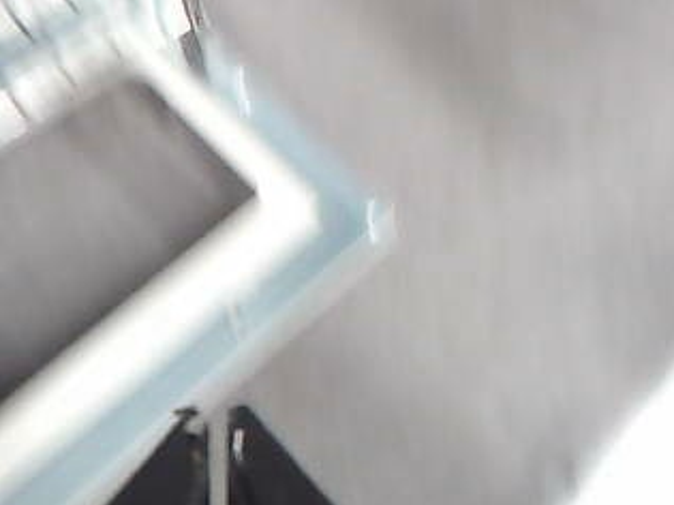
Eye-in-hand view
Operator: Depth reading at the spot at (x=28, y=422)? [m]
Robot: about 0.316 m
Operator: Depth to the spot at (x=403, y=245), please. [m]
Robot: about 0.448 m
Operator: How much distance separates the camera from the spot at (x=232, y=7)? [m]
Robot: about 0.477 m
Operator: Distance from the spot at (x=615, y=360) to the spot at (x=232, y=7)? [m]
Robot: about 0.245 m
Operator: What depth does the camera see the spot at (x=602, y=255) at? [m]
Robot: about 0.482 m
Operator: For this image, determine the depth of the spot at (x=206, y=20). [m]
Robot: about 0.467 m
Operator: So how far away from us is the spot at (x=615, y=360) in this picture? [m]
Robot: about 0.457 m
